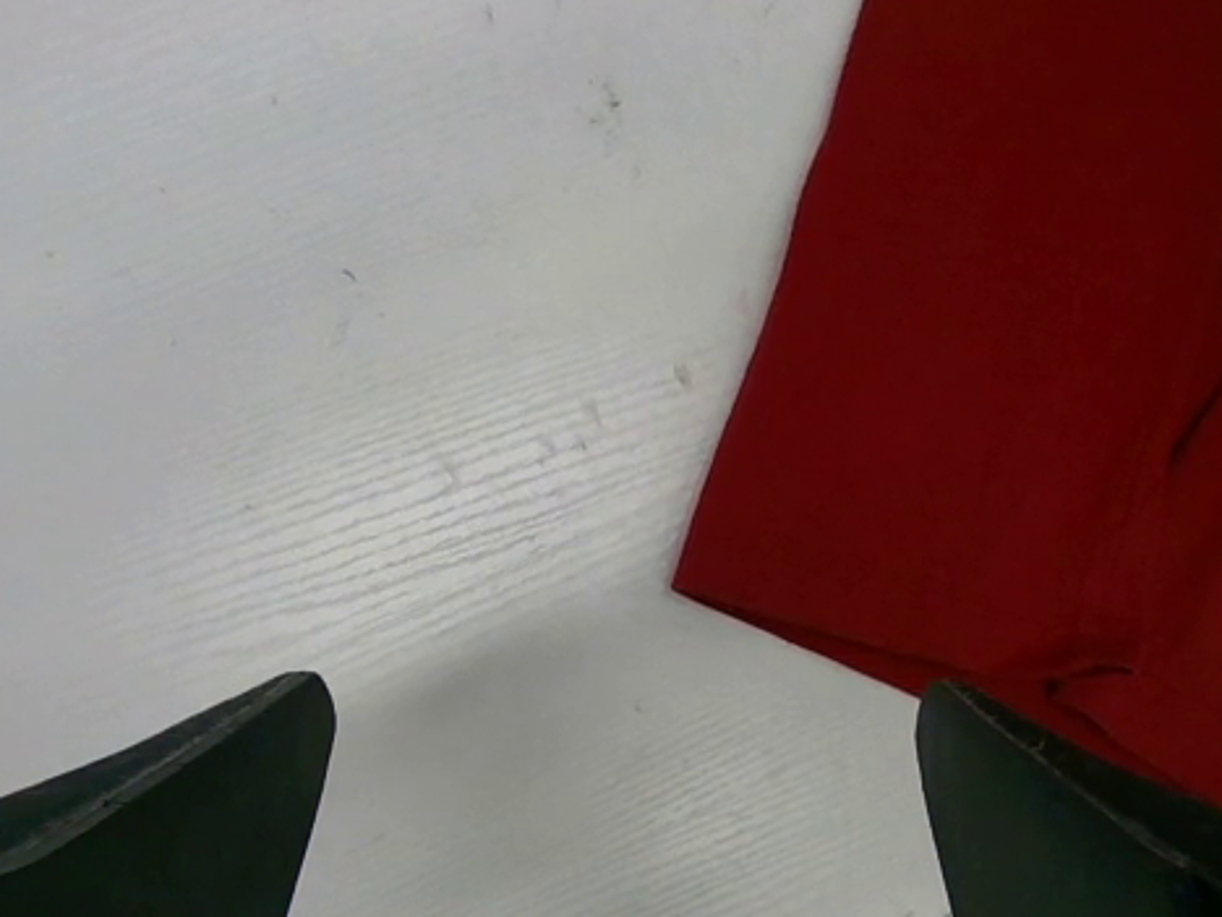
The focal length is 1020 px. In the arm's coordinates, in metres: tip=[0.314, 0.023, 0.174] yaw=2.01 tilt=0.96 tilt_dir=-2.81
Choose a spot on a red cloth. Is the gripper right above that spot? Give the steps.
Red cloth: pixel (1144, 273)
Going straight down, the gripper lands at: (561, 677)
Offset right in the image ~ 0.187 m
Offset up in the image ~ 0.133 m
Image right, in the arm's axes = (cos(yaw), sin(yaw)) = (cos(2.01), sin(2.01)) = (-0.425, 0.905)
Image up, in the arm's axes = (-sin(yaw), cos(yaw)) = (-0.905, -0.425)
Move = offset right * image right + offset up * image up = 0.187 * (-0.425, 0.905) + 0.133 * (-0.905, -0.425) = (-0.200, 0.113) m
Goal = tip + move = (0.314, 0.023) + (-0.200, 0.113) = (0.114, 0.136) m
Length of the move = sqrt((-0.200)**2 + 0.113**2) = 0.230 m
Lined up (within 0.02 m)? 0.230 >= 0.02, so no
